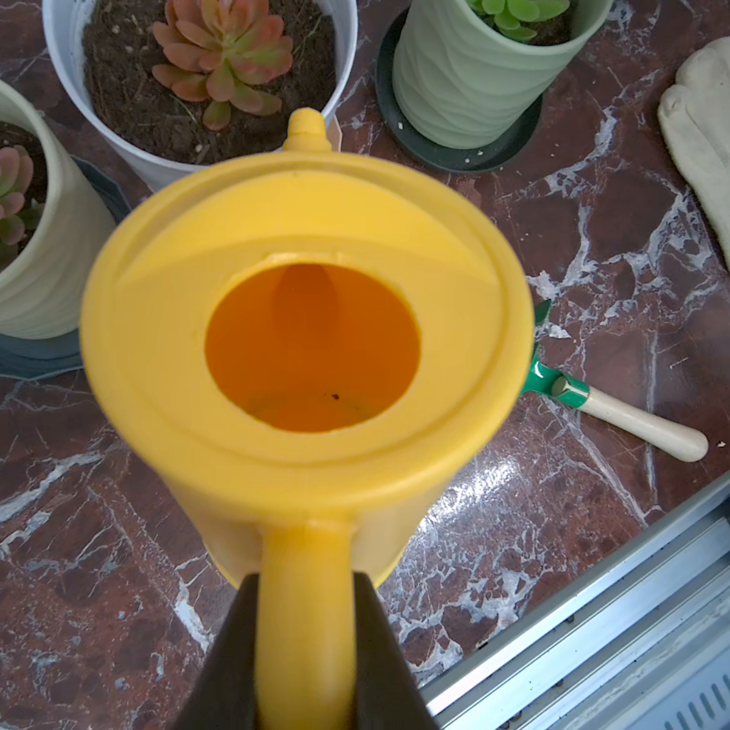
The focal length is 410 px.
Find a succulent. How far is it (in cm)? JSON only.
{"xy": [224, 44], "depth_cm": 18.0}
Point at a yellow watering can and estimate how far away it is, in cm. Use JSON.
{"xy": [264, 257], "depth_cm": 8.8}
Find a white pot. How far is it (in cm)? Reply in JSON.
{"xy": [29, 302], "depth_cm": 20.1}
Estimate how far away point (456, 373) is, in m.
0.074
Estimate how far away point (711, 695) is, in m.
0.291
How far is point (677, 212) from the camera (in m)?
0.327
